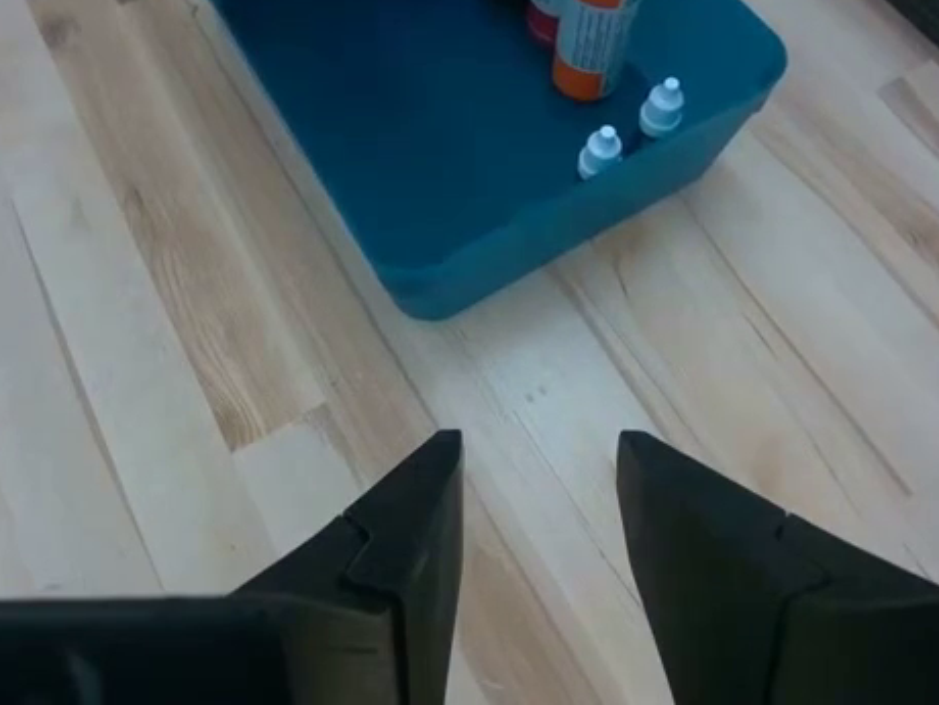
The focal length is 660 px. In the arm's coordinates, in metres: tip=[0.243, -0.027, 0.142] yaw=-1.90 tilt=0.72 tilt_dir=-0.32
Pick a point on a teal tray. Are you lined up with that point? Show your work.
Teal tray: at (401, 64)
Going straight down, the gripper lands at: (508, 534)
Error right in the picture ≈ -0.052 m
Error up in the picture ≈ 0.236 m
Picture right, in the arm's axes = (cos(yaw), sin(yaw)) = (cos(-1.90), sin(-1.90)) = (-0.323, -0.946)
Picture up, in the arm's axes = (-sin(yaw), cos(yaw)) = (0.946, -0.323)
Move = error right × picture right + error up × picture up = -0.052 × (-0.323, -0.946) + 0.236 × (0.946, -0.323) = (0.240, -0.027) m
New position = tip + move = (0.243, -0.027) + (0.240, -0.027) = (0.483, -0.054) m
Distance to move = √(0.240² + (-0.027)²) = 0.242 m
Lined up (within 0.02 m)? 0.242 ≥ 0.02, so no
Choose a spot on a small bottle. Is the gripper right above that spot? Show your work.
Small bottle: at (595, 19)
Going straight down, the gripper lands at: (508, 534)
Error right in the picture ≈ 0.040 m
Error up in the picture ≈ 0.209 m
Picture right, in the arm's axes = (cos(yaw), sin(yaw)) = (cos(-1.90), sin(-1.90)) = (-0.323, -0.946)
Picture up, in the arm's axes = (-sin(yaw), cos(yaw)) = (0.946, -0.323)
Move = error right × picture right + error up × picture up = 0.040 × (-0.323, -0.946) + 0.209 × (0.946, -0.323) = (0.185, -0.105) m
New position = tip + move = (0.243, -0.027) + (0.185, -0.105) = (0.428, -0.132) m
Distance to move = √(0.185² + (-0.105)²) = 0.213 m
Lined up (within 0.02 m)? 0.213 ≥ 0.02, so no
